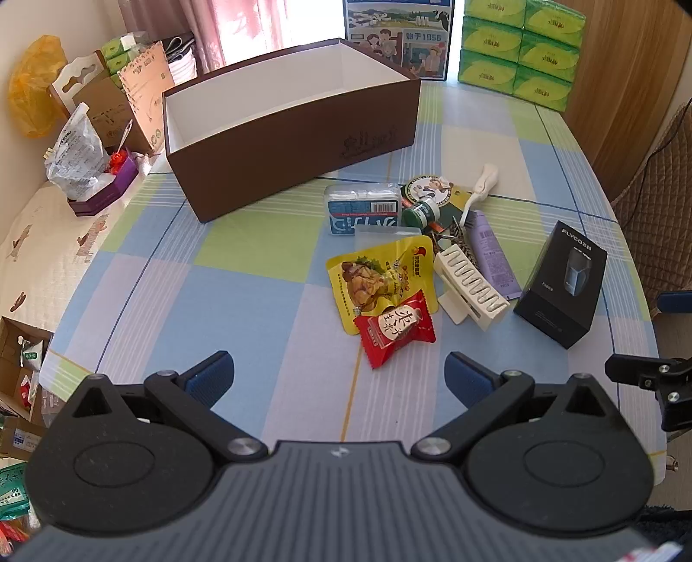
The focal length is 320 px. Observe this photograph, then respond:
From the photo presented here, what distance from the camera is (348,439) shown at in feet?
0.806

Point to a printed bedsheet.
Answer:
[43, 241]

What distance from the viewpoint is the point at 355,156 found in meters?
0.430

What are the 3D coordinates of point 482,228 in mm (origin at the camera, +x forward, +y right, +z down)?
(344, 165, -53)

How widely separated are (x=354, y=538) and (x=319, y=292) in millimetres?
292

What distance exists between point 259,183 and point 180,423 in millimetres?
365

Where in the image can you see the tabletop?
(242, 302)

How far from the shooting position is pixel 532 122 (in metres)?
0.509

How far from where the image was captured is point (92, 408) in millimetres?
66

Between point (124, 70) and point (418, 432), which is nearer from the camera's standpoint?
point (418, 432)

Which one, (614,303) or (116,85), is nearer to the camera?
(614,303)

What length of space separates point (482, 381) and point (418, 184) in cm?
35.1

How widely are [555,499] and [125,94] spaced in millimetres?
1218

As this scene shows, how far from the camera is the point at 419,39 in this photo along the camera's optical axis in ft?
1.706

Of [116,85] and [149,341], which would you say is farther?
[116,85]

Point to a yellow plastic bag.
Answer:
(34, 87)

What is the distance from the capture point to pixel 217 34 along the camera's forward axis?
105.8 centimetres

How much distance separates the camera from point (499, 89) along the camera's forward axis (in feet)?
1.887

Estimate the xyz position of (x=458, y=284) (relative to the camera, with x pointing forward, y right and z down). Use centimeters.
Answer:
(28.5, 11.0, 0.8)

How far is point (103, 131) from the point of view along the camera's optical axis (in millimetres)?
855
